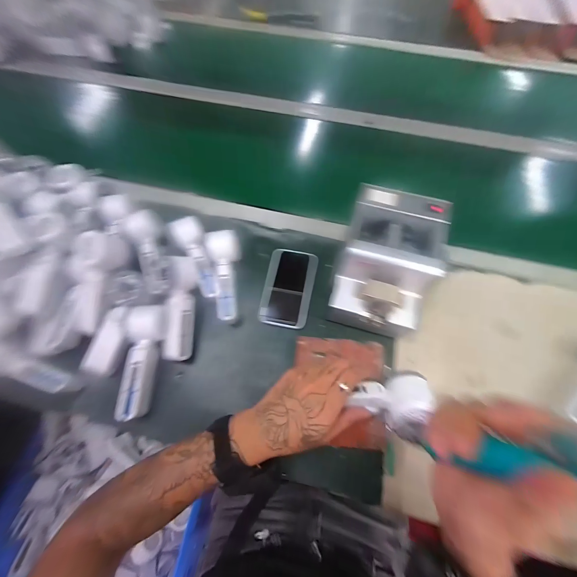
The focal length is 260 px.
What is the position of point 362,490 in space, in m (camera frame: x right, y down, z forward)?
(0.106, 0.287, 0.372)

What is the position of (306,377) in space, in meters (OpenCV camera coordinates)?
(0.022, 0.110, 0.323)

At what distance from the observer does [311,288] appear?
1.550ft

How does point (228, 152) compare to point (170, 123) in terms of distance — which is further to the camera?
point (228, 152)

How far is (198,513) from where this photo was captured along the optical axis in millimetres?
607

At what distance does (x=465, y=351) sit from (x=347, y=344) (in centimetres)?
19.7

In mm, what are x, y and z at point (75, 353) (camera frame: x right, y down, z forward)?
(-376, 115, 464)

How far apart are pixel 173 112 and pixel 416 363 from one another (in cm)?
113.2

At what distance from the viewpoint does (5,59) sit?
72.9 centimetres

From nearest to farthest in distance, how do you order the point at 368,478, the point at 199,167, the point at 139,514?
the point at 139,514, the point at 368,478, the point at 199,167

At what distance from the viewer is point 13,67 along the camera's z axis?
753 mm

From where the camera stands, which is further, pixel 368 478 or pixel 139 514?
pixel 368 478

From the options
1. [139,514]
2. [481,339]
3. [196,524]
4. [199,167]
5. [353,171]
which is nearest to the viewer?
[139,514]

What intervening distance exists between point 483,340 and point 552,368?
0.355ft

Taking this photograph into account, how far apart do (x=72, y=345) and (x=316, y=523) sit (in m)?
0.492

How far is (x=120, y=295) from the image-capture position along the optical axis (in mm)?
424

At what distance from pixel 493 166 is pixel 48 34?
153.4 centimetres

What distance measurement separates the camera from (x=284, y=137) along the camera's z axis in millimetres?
1284

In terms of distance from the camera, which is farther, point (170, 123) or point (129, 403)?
point (170, 123)

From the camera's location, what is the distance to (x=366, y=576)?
38.6 centimetres

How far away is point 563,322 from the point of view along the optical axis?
42.9 centimetres

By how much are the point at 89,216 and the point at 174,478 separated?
1.486ft

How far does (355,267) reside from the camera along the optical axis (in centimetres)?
39.2
